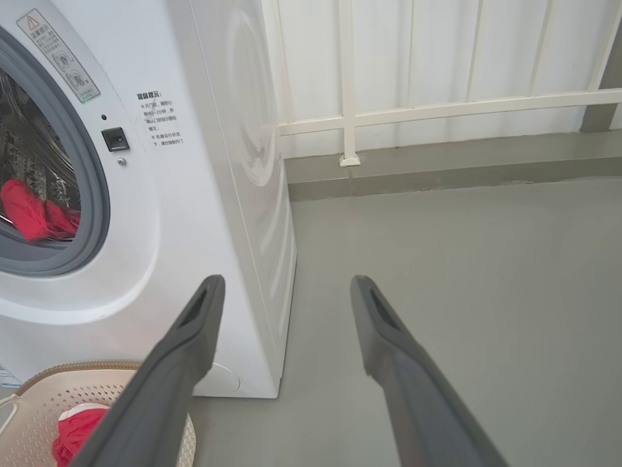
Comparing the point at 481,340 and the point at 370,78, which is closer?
the point at 481,340

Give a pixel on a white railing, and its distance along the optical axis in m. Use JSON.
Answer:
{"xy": [479, 104], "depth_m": 1.181}

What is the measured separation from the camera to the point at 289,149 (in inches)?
51.69

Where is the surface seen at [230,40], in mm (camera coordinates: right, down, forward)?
(-94, -224, 378)

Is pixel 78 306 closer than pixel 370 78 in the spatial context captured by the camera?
Yes

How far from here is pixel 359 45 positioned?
1121 mm

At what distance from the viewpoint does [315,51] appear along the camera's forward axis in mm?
1122

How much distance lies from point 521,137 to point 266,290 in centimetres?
125.6

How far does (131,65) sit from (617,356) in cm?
82.5

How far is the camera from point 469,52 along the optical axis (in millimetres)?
1140

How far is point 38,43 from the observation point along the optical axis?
26.3 centimetres

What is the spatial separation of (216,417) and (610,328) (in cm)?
74.5

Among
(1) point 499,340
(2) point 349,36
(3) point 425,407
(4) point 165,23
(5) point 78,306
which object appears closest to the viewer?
(3) point 425,407

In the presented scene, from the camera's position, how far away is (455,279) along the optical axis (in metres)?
0.78

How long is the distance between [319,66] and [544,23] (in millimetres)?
730

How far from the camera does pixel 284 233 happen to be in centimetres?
69.7

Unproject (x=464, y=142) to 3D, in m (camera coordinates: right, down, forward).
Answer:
(0.586, -0.349, 1.319)

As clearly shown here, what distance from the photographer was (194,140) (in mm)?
290
